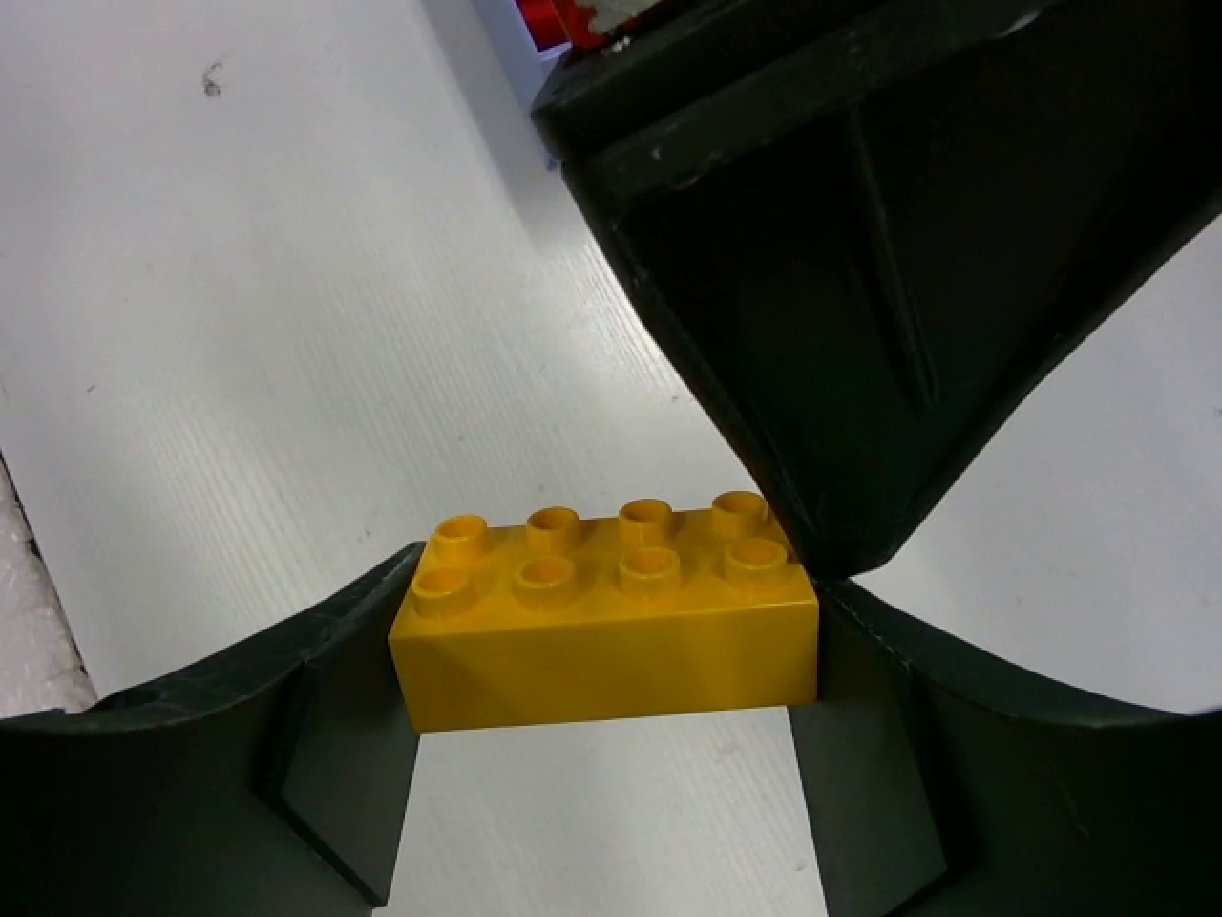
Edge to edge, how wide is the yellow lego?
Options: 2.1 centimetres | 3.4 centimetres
3.4 centimetres
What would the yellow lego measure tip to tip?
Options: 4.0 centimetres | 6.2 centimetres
6.2 centimetres
